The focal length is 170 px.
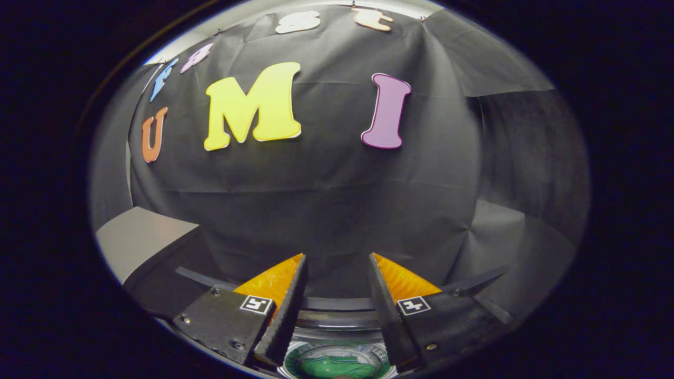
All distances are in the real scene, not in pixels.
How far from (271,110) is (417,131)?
48.2 cm

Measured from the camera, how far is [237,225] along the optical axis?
0.574 m

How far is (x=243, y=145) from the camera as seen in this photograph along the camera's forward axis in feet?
1.554

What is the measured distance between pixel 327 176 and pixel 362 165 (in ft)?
0.394

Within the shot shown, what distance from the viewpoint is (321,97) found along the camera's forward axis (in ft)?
1.466

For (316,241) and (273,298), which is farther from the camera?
(316,241)

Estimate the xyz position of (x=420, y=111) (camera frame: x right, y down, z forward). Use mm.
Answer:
(272, -315, 475)

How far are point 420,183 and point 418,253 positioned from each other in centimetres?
32.4

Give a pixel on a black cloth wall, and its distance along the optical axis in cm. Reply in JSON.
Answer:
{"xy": [327, 200], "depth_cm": 57.5}

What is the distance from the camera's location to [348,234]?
627 mm

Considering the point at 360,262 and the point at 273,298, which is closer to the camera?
the point at 273,298

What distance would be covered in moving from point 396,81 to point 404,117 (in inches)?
6.16

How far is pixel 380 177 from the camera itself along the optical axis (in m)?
0.566

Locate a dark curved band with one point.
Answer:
[337,305]

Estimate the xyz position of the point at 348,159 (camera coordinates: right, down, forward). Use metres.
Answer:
(0.021, -0.118, 0.534)

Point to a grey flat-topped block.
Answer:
(142, 237)

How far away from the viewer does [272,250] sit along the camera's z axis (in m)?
0.623

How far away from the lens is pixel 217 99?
0.388m

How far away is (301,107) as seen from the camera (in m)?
0.451

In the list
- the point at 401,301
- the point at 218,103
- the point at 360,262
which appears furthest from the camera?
the point at 360,262
